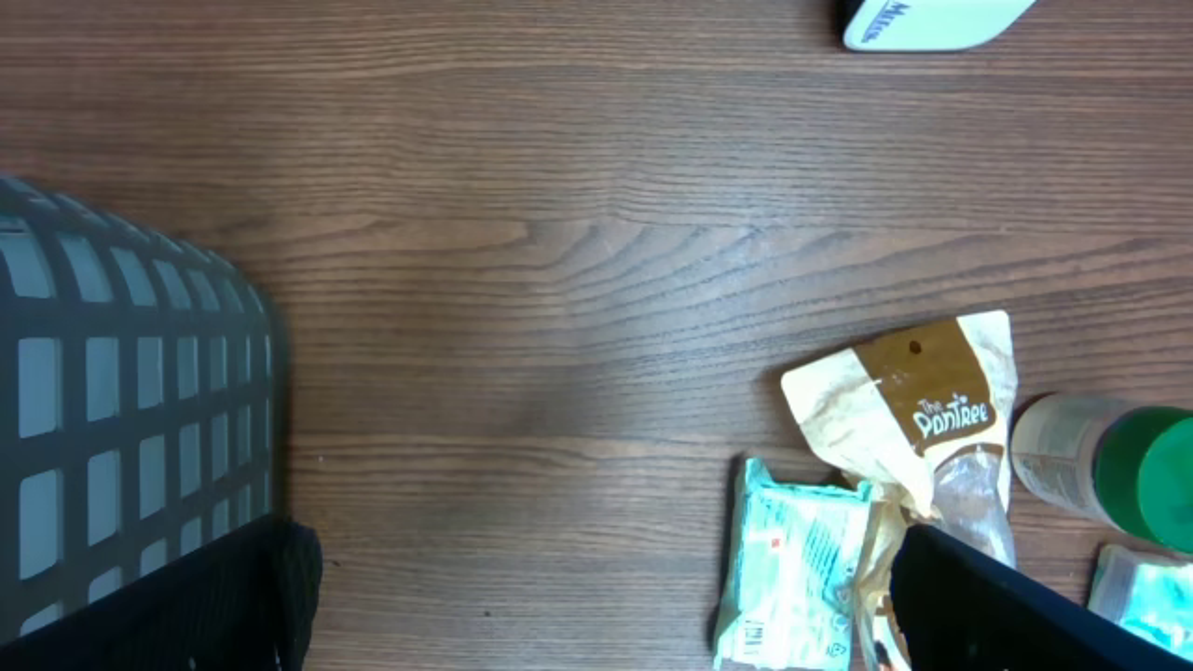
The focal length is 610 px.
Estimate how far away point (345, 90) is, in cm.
33.9
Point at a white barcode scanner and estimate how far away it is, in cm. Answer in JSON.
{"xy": [891, 34], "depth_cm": 32.6}
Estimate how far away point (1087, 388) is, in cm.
35.8
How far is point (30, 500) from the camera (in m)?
0.153
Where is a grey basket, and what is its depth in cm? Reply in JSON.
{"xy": [142, 336], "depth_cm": 19.7}
